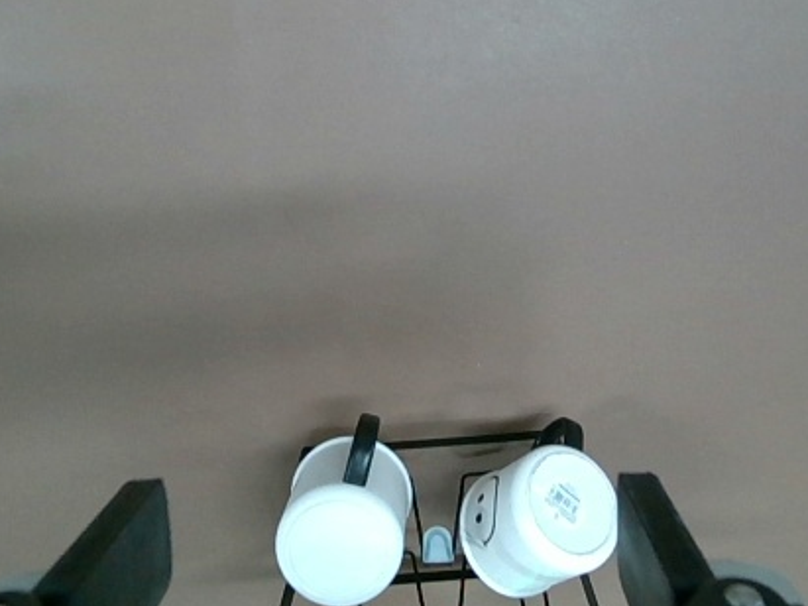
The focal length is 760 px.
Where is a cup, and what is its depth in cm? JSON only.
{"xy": [343, 528], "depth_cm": 52.0}
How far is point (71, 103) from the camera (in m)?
0.601
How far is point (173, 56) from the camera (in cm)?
59.7
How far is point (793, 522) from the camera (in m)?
0.682
